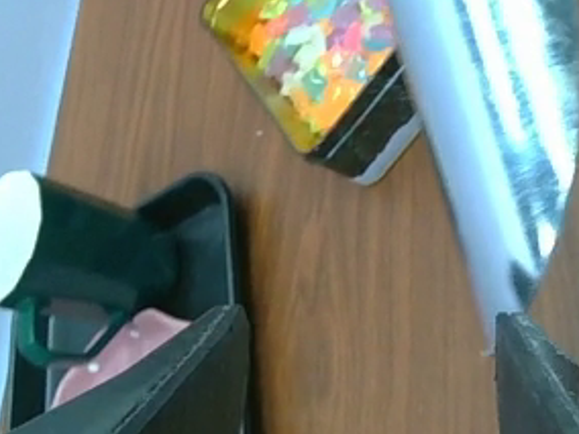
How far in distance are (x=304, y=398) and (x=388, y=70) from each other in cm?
18.7

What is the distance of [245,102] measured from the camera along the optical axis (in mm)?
563

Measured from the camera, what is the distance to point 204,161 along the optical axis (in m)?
0.576

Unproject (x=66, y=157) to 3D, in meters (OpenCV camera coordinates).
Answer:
(-0.187, -0.051, 0.712)

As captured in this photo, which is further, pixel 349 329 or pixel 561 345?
pixel 349 329

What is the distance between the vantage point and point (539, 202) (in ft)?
0.480

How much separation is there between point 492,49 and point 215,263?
399mm

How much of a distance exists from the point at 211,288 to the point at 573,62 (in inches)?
16.03

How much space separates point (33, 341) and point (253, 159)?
173 mm

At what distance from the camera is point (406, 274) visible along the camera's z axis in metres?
0.424

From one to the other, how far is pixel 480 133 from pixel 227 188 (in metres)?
0.374

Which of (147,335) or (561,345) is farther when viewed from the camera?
(147,335)

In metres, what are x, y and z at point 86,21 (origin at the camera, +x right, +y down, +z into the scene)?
(-0.183, -0.180, 0.762)

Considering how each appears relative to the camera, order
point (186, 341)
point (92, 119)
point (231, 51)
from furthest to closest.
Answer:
point (92, 119)
point (231, 51)
point (186, 341)

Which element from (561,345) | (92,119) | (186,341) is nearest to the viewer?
(186,341)

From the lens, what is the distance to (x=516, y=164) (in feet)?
0.481

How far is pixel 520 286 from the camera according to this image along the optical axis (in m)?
0.152

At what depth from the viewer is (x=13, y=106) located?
28.79 inches

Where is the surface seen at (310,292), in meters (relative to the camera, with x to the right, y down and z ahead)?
(0.014, 0.044, 0.470)

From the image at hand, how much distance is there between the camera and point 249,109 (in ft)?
1.829

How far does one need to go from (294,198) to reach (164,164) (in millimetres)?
148

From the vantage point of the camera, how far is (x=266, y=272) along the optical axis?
0.501 meters
